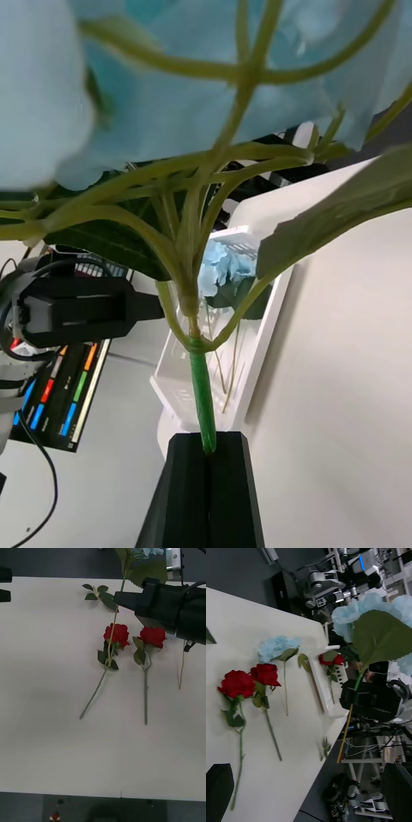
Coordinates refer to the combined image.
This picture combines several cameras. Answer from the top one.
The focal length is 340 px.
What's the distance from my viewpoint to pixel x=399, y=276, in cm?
41.6cm
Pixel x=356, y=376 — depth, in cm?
42.3cm
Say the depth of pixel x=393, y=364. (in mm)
383mm
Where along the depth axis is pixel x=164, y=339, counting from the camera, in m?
2.363m
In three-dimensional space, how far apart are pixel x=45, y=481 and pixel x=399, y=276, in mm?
2489mm
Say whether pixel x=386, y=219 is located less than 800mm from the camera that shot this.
yes
